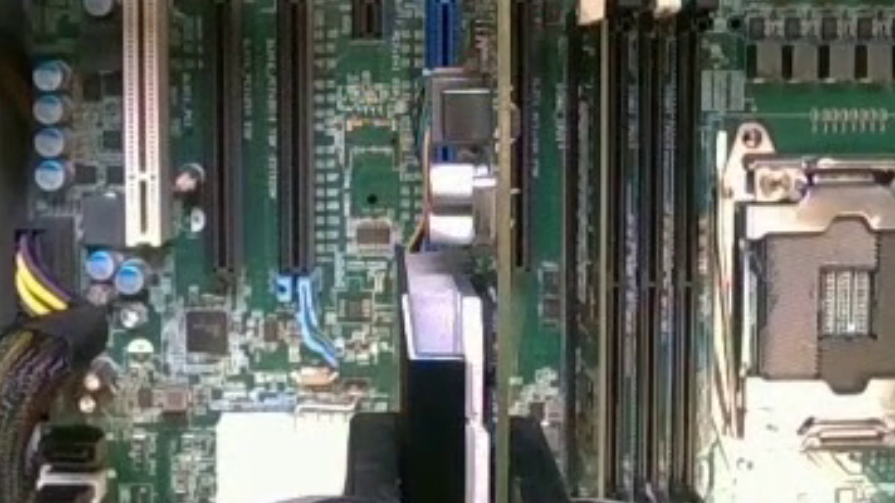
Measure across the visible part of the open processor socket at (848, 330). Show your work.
Real size ≈ 8.2 cm
Opposite edges: (848, 159), (848, 448)
Size in the image = 448 − 159 = 289 px
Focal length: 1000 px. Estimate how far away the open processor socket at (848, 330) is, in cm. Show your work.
Distance = focal length × real size / size in the image = 1000 × 8.2 / 289 = 28.4 cm
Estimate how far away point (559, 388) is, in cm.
28.3
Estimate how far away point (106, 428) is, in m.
0.283
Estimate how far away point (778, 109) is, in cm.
27.8
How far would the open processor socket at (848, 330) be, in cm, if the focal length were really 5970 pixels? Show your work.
Distance = focal length × real size / size in the image = 5970 × 8.2 / 289 = 169.4 cm
